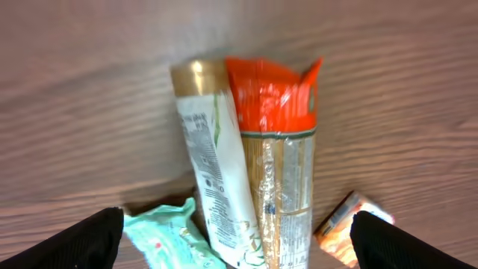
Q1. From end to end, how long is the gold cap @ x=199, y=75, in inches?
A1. Around 1.7 in.

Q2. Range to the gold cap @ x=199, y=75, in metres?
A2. Around 0.185 m.

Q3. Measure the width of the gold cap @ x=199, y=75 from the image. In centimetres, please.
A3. Around 2.7 cm.

